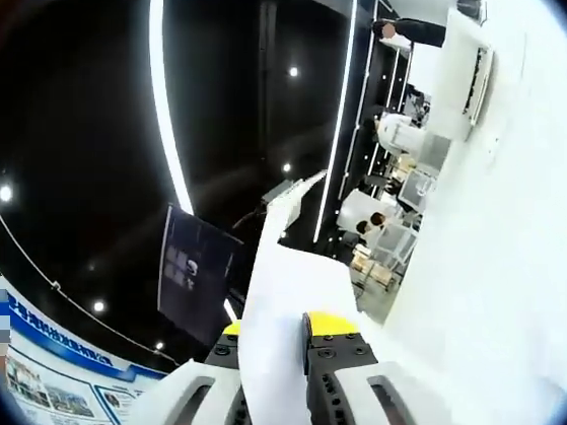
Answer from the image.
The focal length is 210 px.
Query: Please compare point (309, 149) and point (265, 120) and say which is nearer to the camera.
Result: Point (265, 120).
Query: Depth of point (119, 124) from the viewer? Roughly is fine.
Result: 5 ft.
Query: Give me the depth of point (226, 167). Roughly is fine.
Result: 9 ft.
